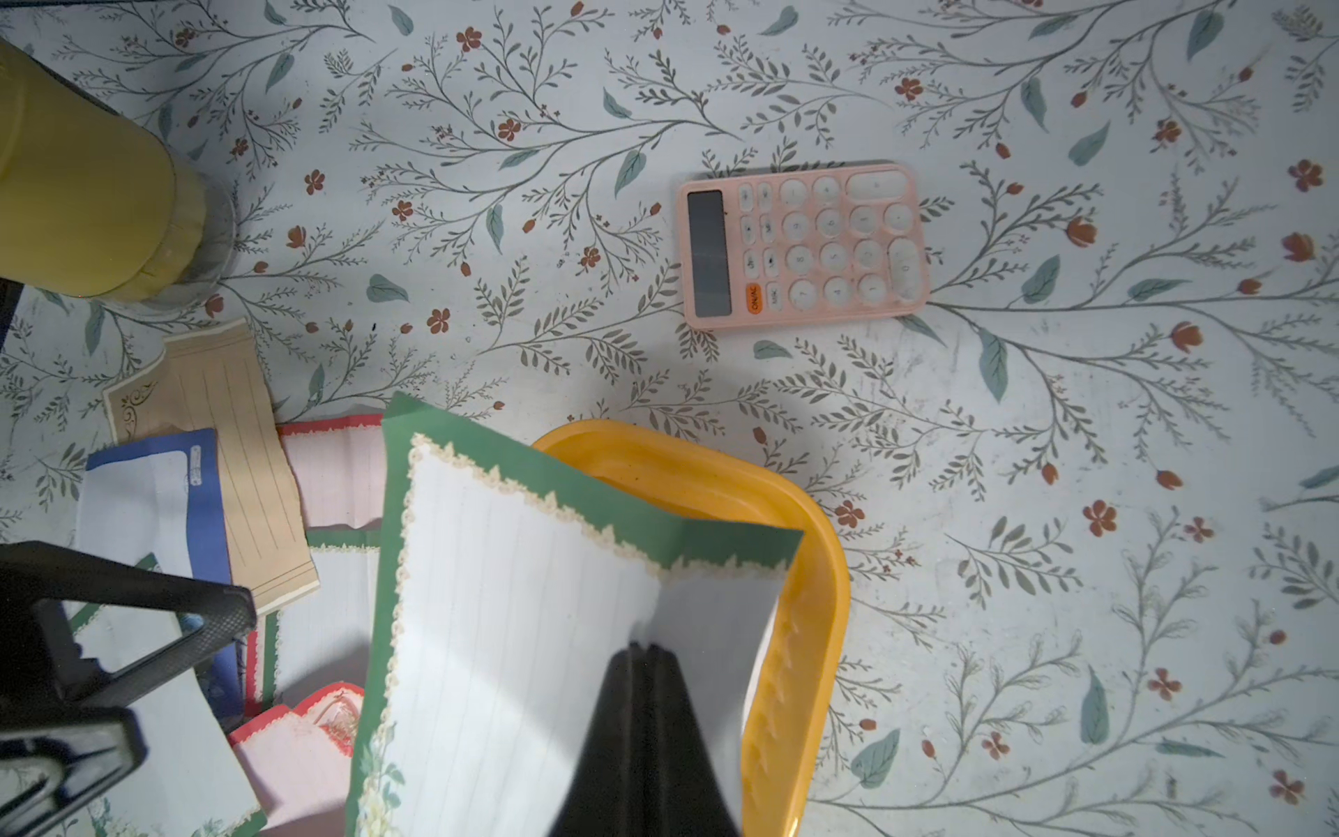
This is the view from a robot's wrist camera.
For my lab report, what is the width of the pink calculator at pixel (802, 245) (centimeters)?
8.5 cm
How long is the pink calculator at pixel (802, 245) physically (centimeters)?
14.1 cm
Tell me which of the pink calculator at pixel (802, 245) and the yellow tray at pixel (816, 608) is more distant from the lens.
the pink calculator
